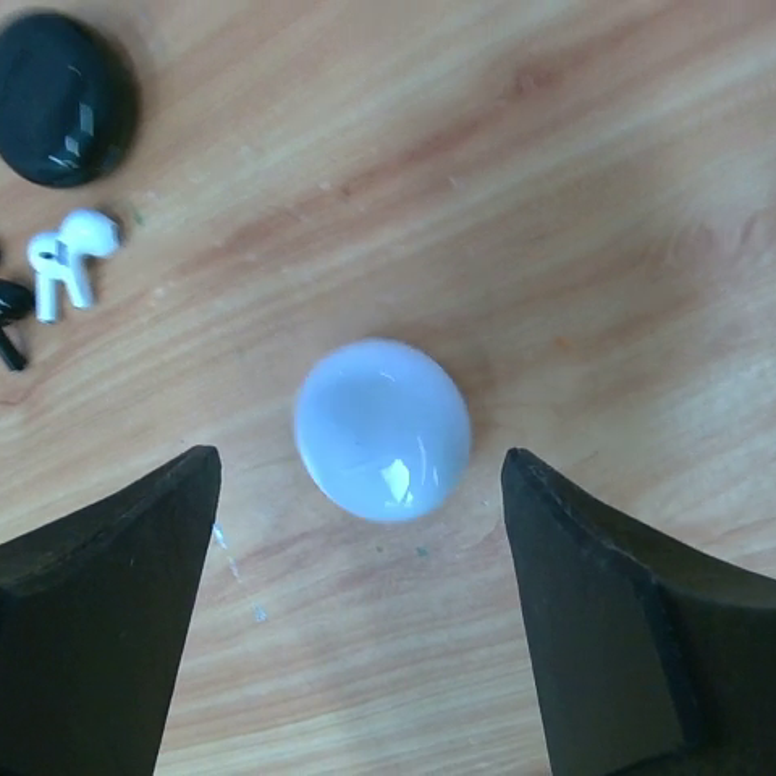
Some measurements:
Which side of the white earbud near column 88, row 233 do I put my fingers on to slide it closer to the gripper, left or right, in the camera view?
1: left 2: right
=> 1
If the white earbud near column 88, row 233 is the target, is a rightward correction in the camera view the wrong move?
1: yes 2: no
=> 1
